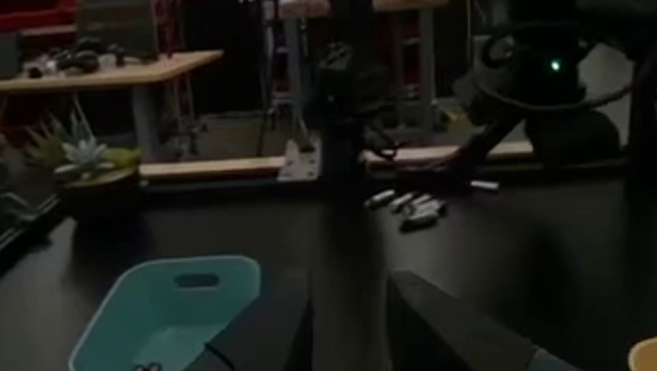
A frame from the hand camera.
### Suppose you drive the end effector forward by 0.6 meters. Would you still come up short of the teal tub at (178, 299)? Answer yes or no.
no

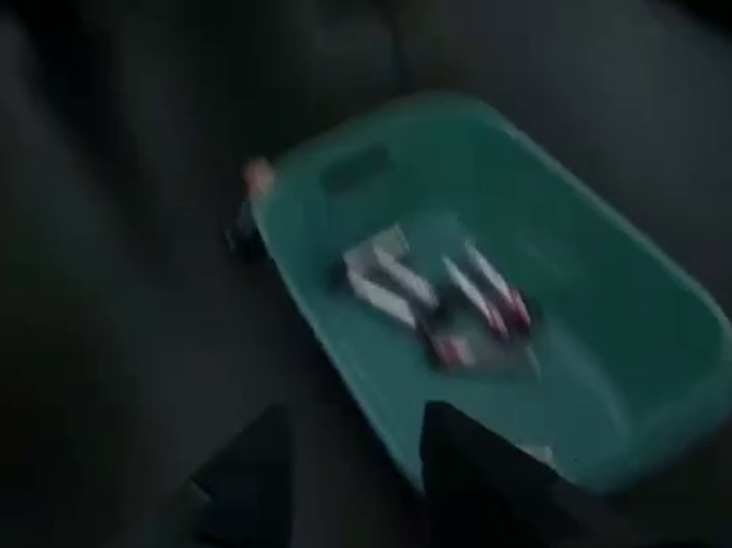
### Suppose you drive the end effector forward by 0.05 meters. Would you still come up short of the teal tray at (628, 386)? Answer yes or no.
yes

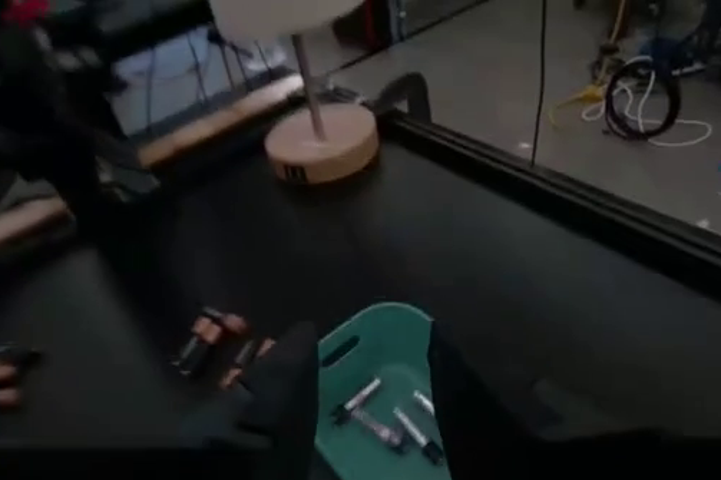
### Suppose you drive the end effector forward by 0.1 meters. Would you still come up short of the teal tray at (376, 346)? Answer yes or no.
yes

